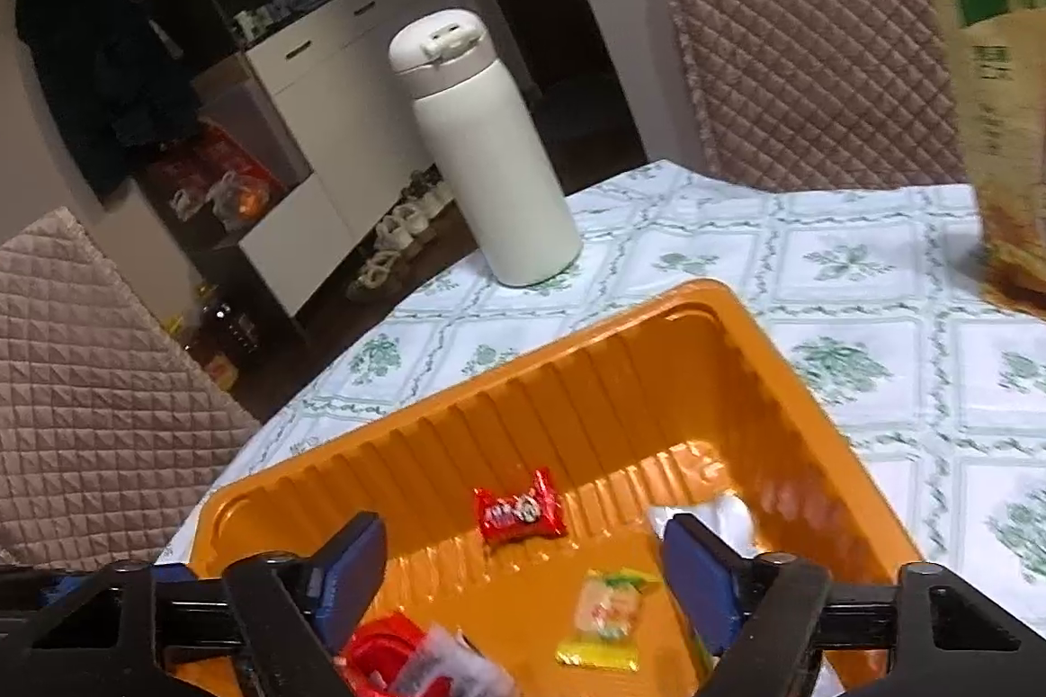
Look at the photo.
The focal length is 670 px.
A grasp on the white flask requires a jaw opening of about 67 mm.
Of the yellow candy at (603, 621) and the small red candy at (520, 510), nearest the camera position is the yellow candy.
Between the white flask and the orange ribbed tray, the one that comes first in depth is the orange ribbed tray.
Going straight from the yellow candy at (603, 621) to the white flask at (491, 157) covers 279 mm.
